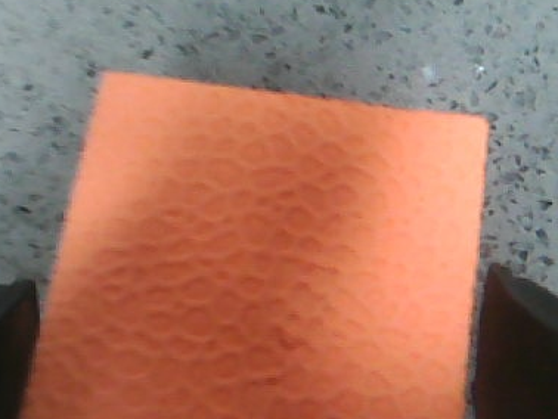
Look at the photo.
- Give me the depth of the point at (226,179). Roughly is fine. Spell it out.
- Ten centimetres
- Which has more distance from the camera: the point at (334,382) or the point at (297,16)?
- The point at (297,16)
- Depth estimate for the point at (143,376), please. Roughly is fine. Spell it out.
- Ten centimetres
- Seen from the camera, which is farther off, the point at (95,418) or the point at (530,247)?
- The point at (530,247)
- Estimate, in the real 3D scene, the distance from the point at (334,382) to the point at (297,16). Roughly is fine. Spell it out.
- Ten centimetres
